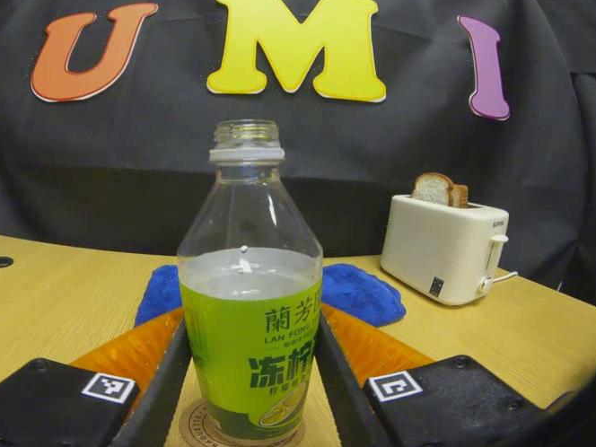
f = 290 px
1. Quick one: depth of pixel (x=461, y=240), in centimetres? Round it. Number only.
34
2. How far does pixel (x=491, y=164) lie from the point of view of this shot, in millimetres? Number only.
492
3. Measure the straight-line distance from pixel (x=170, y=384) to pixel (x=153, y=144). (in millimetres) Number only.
438
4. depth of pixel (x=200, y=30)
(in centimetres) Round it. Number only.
38
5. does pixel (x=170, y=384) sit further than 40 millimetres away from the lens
Yes.
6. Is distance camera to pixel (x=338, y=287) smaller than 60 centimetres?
Yes.
